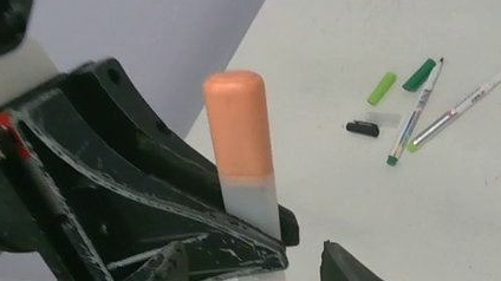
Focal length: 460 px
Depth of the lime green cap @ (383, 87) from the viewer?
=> 53 centimeters
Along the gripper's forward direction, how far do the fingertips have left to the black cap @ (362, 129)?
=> 31 centimeters
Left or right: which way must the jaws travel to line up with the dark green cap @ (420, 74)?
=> right
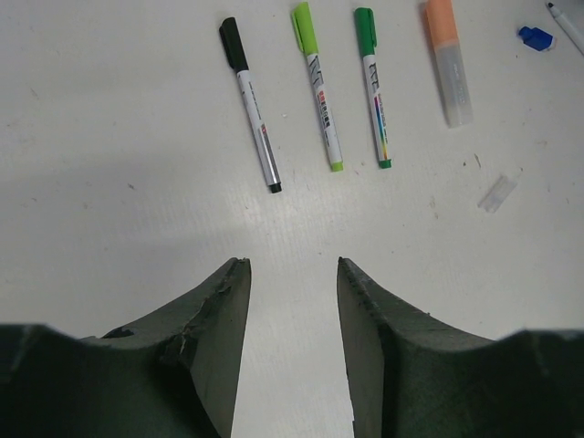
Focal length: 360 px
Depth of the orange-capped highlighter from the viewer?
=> 33 centimeters
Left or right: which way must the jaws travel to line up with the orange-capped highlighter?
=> right
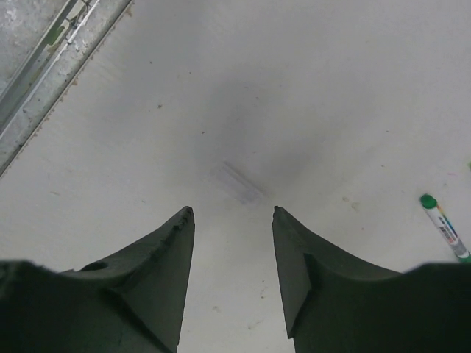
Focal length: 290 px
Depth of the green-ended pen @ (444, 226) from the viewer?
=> 25 centimeters
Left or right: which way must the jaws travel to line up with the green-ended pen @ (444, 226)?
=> right
